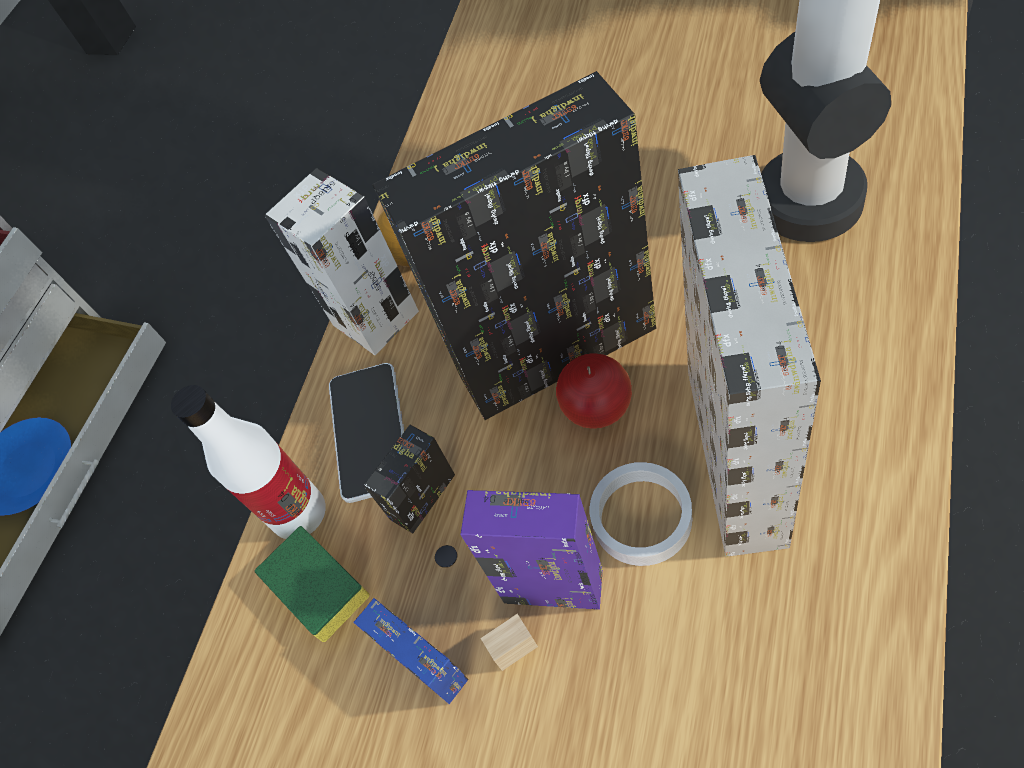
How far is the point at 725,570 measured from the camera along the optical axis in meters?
0.83

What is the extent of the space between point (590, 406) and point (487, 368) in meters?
0.10

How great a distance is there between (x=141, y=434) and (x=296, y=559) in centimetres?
134.1

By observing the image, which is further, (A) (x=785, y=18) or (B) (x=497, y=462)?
(A) (x=785, y=18)

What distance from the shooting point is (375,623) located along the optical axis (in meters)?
0.79

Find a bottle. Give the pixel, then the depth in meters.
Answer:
(251, 465), 0.807 meters

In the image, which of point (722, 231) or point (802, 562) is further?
point (802, 562)

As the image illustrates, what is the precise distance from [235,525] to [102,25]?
1707mm

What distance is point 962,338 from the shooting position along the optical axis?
1.81 meters

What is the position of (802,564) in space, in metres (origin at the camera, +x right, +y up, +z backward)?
(0.257, -0.160, -0.821)

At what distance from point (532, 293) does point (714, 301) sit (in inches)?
9.45

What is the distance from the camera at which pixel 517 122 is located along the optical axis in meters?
0.74

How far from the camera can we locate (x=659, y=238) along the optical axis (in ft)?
3.39

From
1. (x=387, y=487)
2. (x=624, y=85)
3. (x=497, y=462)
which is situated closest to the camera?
(x=387, y=487)

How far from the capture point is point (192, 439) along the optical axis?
2.04m

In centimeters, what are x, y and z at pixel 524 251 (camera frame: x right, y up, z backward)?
(1.1, 11.2, -78.3)

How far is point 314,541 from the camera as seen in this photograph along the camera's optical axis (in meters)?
0.89

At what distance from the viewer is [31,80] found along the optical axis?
111.52 inches
